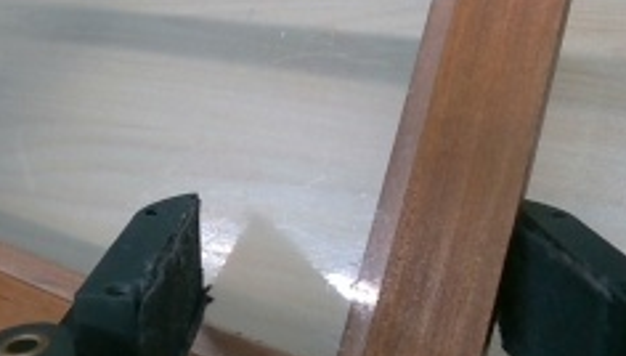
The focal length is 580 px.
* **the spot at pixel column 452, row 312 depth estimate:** 3.4 in
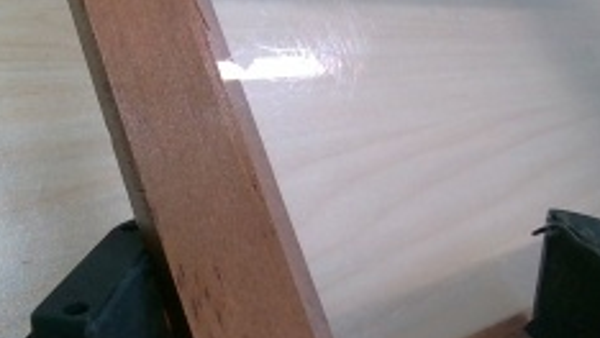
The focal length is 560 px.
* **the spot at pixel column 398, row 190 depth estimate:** 6.8 in
